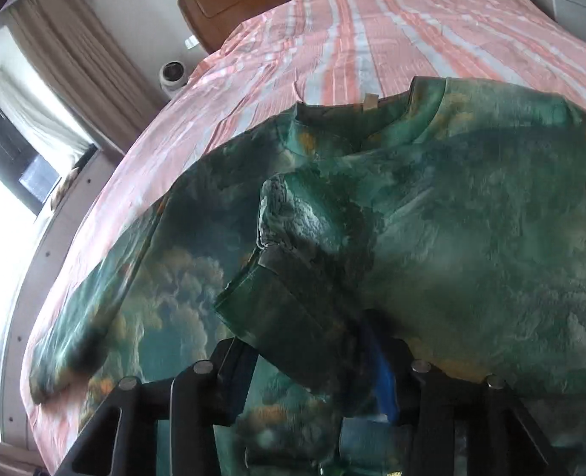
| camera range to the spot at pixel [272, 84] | 485 millimeters. |
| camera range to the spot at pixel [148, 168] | 493 millimeters. |
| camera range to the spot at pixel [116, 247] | 271 millimeters. |
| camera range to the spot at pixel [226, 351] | 84 millimeters. |
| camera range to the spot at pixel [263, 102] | 433 millimeters. |
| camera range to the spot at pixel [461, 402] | 50 millimeters. |
